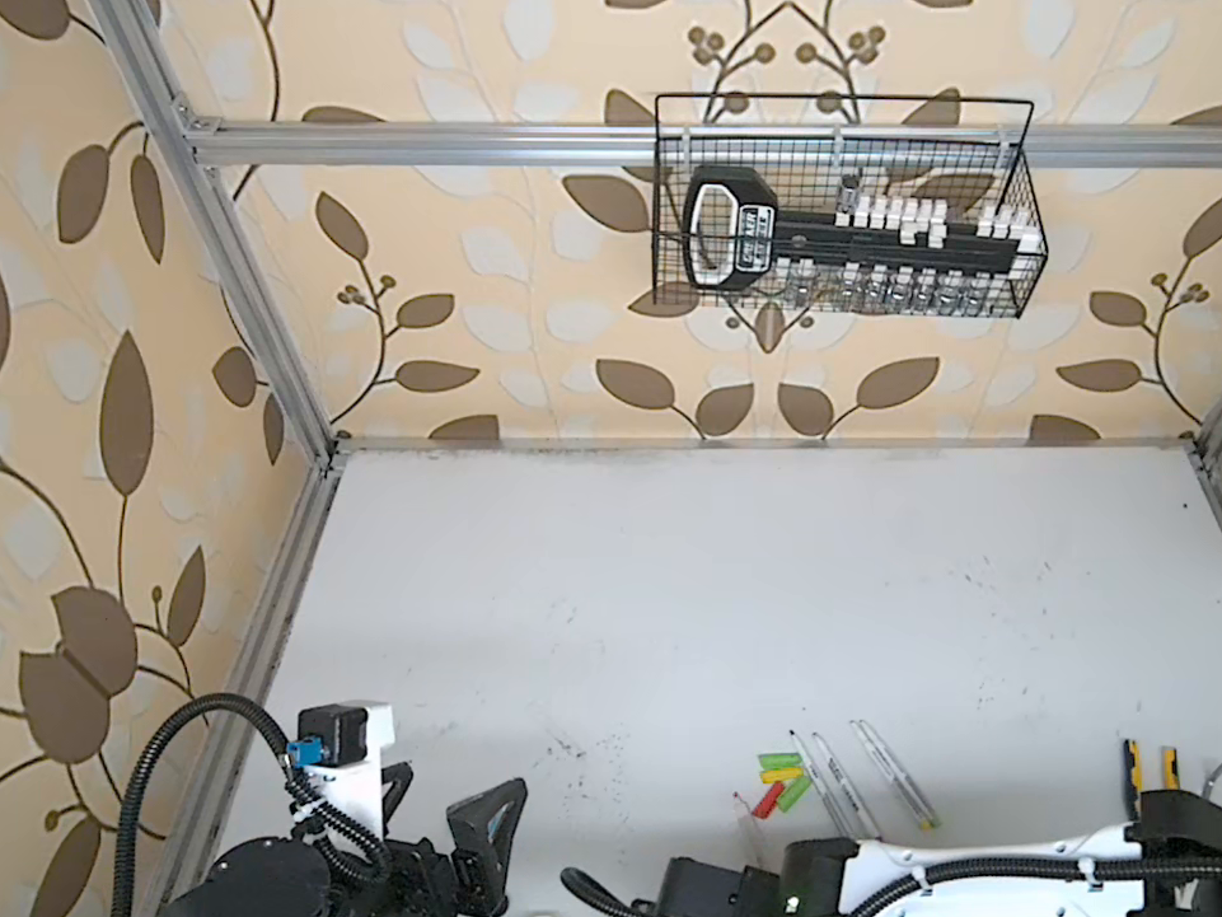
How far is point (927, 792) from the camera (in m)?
0.924
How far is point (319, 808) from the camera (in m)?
0.514
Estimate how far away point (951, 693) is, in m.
0.994
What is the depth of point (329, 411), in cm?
126.9
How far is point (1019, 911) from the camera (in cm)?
49.2
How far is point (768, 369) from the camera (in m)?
1.192
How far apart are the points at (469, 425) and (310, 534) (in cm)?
24.5
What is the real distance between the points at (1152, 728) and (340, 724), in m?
0.803
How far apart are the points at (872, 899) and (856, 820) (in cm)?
38.3
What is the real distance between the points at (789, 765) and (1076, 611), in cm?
39.2
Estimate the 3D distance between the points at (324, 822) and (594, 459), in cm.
76.9
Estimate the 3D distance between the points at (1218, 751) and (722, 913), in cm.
60.2
